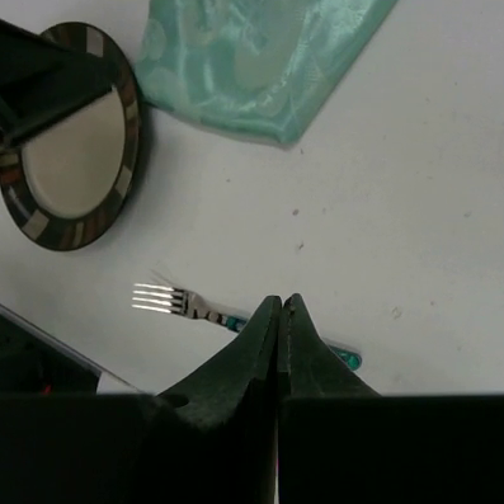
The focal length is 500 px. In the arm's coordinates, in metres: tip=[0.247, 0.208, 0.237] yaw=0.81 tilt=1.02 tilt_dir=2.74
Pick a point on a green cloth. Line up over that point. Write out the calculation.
Green cloth: at (264, 15)
Spot straight below the gripper: (455, 280)
Error right in the image ≈ -0.137 m
Error up in the image ≈ 0.206 m
Image right, in the arm's axes = (cos(yaw), sin(yaw)) = (cos(0.81), sin(0.81)) = (0.689, 0.724)
Image up, in the arm's axes = (-sin(yaw), cos(yaw)) = (-0.724, 0.689)
Move = error right × image right + error up × image up = -0.137 × (0.689, 0.724) + 0.206 × (-0.724, 0.689) = (-0.244, 0.043) m
Goal = tip + move = (0.247, 0.208) + (-0.244, 0.043) = (0.003, 0.251) m
Distance to move = √((-0.244)² + 0.043²) = 0.248 m
Lined up before moving (within 0.02 m)? 0.248 ≥ 0.02, so no
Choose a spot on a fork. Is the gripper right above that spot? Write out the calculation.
Fork: at (151, 297)
Spot straight below the gripper: (455, 280)
Error right in the image ≈ -0.274 m
Error up in the image ≈ -0.018 m
Image right, in the arm's axes = (cos(yaw), sin(yaw)) = (cos(0.81), sin(0.81)) = (0.689, 0.724)
Image up, in the arm's axes = (-sin(yaw), cos(yaw)) = (-0.724, 0.689)
Move = error right × image right + error up × image up = -0.274 × (0.689, 0.724) + (-0.018) × (-0.724, 0.689) = (-0.176, -0.211) m
Goal = tip + move = (0.247, 0.208) + (-0.176, -0.211) = (0.071, -0.003) m
Distance to move = √((-0.176)² + (-0.211)²) = 0.275 m
Lined up (within 0.02 m)? 0.275 ≥ 0.02, so no
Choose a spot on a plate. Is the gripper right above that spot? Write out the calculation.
Plate: at (66, 183)
Spot straight below the gripper: (455, 280)
Error right in the image ≈ -0.377 m
Error up in the image ≈ 0.095 m
Image right, in the arm's axes = (cos(yaw), sin(yaw)) = (cos(0.81), sin(0.81)) = (0.689, 0.724)
Image up, in the arm's axes = (-sin(yaw), cos(yaw)) = (-0.724, 0.689)
Move = error right × image right + error up × image up = -0.377 × (0.689, 0.724) + 0.095 × (-0.724, 0.689) = (-0.329, -0.207) m
Goal = tip + move = (0.247, 0.208) + (-0.329, -0.207) = (-0.082, 0.001) m
Distance to move = √((-0.329)² + (-0.207)²) = 0.389 m
Lined up (within 0.02 m)? 0.389 ≥ 0.02, so no
